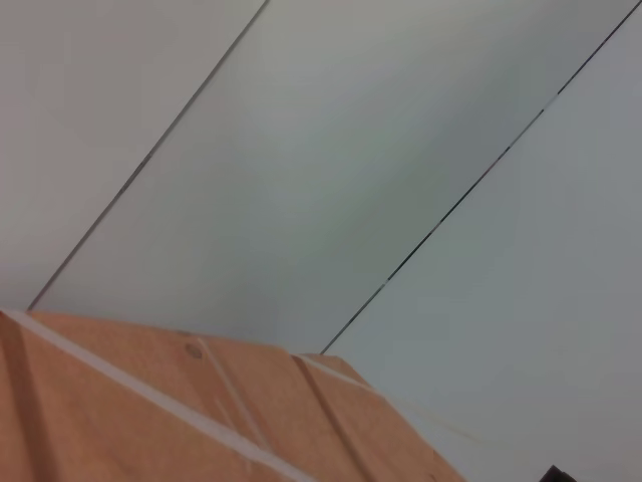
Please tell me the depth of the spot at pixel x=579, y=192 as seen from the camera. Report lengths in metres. 0.732 metres.
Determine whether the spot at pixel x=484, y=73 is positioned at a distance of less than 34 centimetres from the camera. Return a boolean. False
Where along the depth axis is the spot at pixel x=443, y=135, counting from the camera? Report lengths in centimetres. 76.0 centimetres.
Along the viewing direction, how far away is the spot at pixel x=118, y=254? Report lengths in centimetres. 67.3 centimetres.
